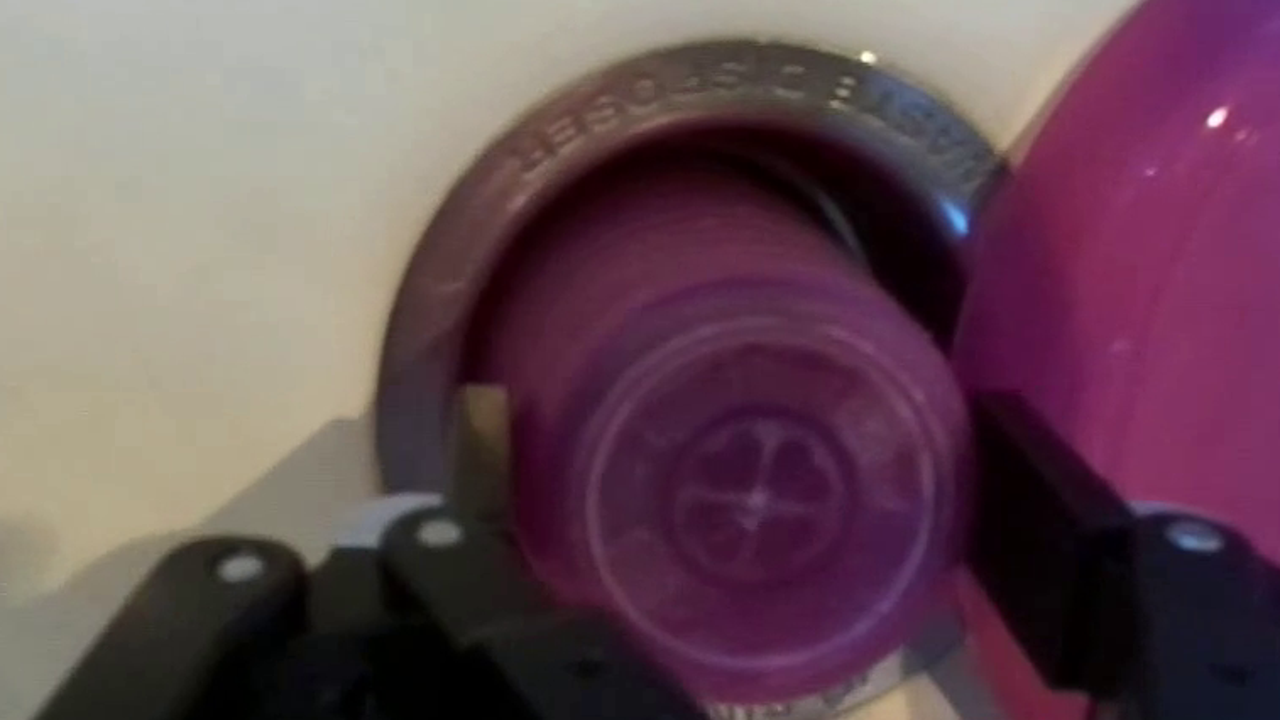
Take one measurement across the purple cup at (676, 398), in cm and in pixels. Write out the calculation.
Actual size: about 7.1 cm
Opposite edges: (519, 270), (931, 605)
Size in the image = sqrt((931 - 519)^2 + (605 - 270)^2) = 531 px
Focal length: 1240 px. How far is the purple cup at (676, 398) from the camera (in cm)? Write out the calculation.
Distance from the camera = focal length * actual size / size in the image = 1240 * 7.1 / 531 = 16.6 cm
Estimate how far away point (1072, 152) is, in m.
0.191
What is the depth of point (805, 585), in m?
0.152
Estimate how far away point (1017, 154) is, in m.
0.194
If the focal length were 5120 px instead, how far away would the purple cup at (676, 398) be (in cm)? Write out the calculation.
Distance from the camera = focal length * actual size / size in the image = 5120 * 7.1 / 531 = 68.5 cm
